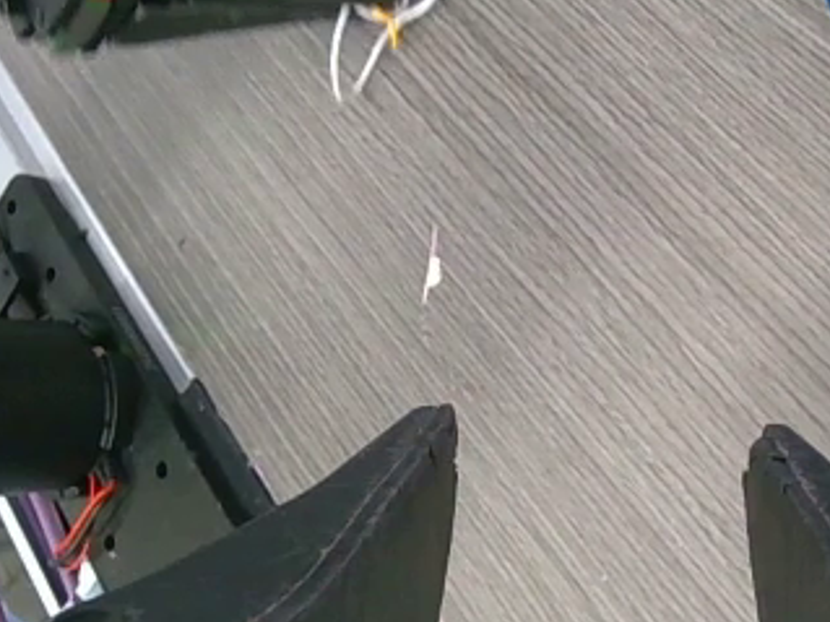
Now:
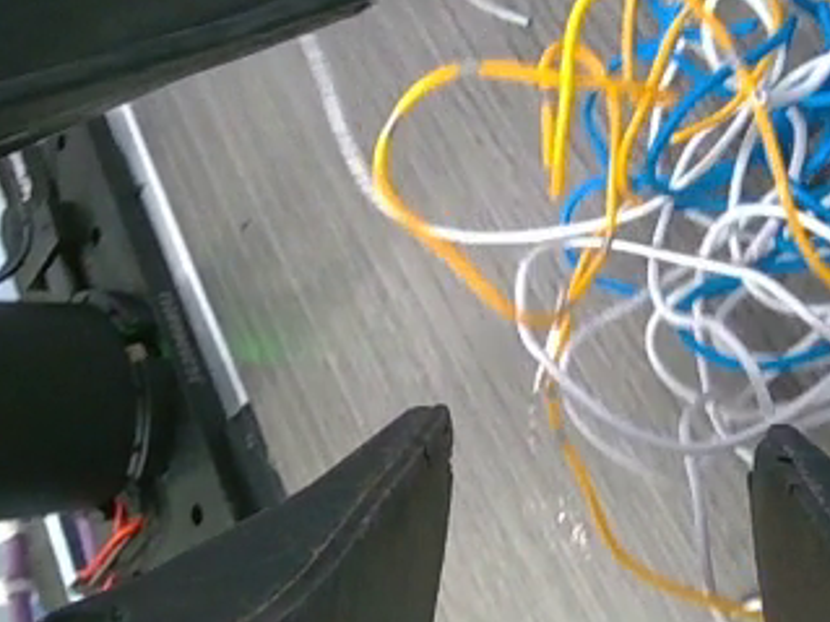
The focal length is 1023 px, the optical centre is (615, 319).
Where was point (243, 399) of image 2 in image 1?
[191, 376]
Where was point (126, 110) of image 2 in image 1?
[67, 176]
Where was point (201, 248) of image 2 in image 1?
[145, 268]
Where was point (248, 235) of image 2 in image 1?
[186, 248]
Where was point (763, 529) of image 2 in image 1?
on the gripper
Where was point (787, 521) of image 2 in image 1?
on the gripper
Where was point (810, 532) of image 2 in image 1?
on the gripper
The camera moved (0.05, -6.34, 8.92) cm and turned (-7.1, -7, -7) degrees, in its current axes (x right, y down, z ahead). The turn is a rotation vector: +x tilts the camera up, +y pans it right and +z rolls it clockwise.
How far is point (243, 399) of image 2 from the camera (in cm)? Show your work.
In image 1: (191, 376)
Lens distortion: small
With the camera's turn undone = (191, 376) rotated by (7.1, 7, 7) degrees = (334, 207)
Parallax in y = 207 - 399 = -192 px
Pixels from centre = 207 - 319 = -112 px
Depth = (focal length * move down - pixels from centre * move ahead) / parallax = (1023 * (-6.34) - (-112) * 8.92) / (-192) = (-6485.82 - (-999.04)) / (-192) = -5486.78 / (-192) = 28.6 cm
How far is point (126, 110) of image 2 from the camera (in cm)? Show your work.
In image 1: (67, 176)
Lens distortion: small
With the camera's turn undone = (67, 176) rotated by (7.1, 7, 7) degrees = (234, -2)
Parallax in y = -2 - 110 = -112 px
Pixels from centre = -2 - 319 = -321 px
Depth = (focal length * move down - pixels from centre * move ahead) / parallax = (1023 * (-6.34) - (-321) * 8.92) / (-112) = (-6485.82 - (-2863.32)) / (-112) = -3622.5 / (-112) = 32.3 cm
